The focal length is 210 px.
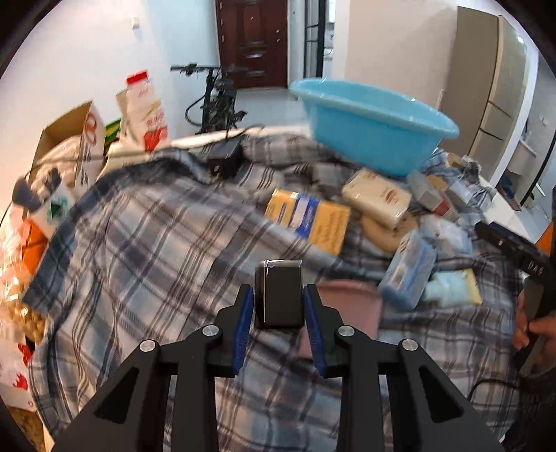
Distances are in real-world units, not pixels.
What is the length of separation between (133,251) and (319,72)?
8.443 ft

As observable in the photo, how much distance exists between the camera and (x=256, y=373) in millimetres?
144

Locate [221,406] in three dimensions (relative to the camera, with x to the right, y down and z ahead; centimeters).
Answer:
(-4.2, 13.0, 11.9)

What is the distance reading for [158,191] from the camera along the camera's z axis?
0.693ft

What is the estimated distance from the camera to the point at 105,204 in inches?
7.43

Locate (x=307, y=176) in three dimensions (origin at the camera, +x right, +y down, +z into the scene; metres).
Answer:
(0.041, -0.081, 0.286)

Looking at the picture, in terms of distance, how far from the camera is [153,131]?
11.54 inches

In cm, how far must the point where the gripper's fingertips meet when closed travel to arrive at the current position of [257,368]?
7.6

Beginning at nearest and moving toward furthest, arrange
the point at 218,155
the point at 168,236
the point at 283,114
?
the point at 168,236 < the point at 218,155 < the point at 283,114

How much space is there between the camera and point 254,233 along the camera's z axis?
0.654 ft

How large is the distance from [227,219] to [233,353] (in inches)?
5.77

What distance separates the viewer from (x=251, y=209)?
0.214 m

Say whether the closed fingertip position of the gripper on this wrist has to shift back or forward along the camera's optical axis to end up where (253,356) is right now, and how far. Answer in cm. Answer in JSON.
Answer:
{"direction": "forward", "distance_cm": 2.1}

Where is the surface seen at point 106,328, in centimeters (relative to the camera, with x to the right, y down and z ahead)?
(-15.9, 8.6, 13.6)

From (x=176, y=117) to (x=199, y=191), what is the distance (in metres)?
1.576

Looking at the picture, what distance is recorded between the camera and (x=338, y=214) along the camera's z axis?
0.704ft

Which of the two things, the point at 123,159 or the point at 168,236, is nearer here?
the point at 168,236

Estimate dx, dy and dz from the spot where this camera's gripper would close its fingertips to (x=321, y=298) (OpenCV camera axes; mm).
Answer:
(36, 17, 36)

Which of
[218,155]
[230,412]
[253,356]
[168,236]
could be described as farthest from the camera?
[218,155]

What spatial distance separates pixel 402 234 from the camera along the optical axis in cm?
22.2

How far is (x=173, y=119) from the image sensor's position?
1290mm

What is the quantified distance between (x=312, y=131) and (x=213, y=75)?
1079 mm

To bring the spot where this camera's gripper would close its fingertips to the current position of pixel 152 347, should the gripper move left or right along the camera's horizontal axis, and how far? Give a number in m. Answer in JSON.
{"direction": "left", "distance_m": 0.046}

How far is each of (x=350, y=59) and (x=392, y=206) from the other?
1436 millimetres

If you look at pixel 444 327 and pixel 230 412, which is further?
pixel 444 327

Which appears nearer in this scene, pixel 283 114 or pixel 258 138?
pixel 258 138

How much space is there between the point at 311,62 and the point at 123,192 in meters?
2.790
